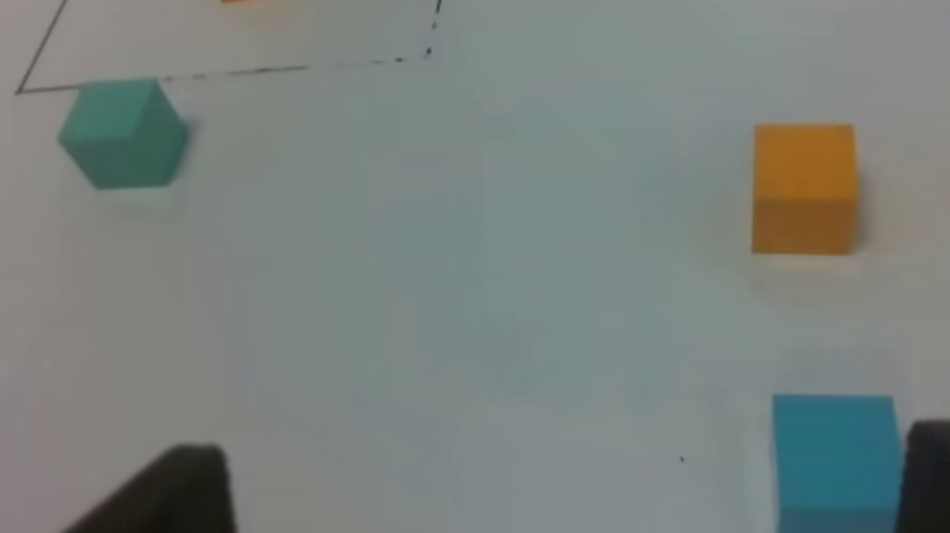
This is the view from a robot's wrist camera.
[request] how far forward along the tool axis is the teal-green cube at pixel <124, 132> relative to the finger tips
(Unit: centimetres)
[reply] About 33.6 cm along the axis.
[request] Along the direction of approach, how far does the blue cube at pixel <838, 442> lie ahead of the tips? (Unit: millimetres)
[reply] Roughly 167 mm.
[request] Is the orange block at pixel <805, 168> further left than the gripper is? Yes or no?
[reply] No
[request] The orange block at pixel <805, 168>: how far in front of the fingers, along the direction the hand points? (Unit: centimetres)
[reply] About 25.8 cm along the axis.
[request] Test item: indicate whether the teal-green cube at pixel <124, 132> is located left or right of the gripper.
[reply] The teal-green cube at pixel <124, 132>? left.
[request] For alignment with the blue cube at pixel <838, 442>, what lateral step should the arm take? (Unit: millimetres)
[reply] 103 mm right or so.
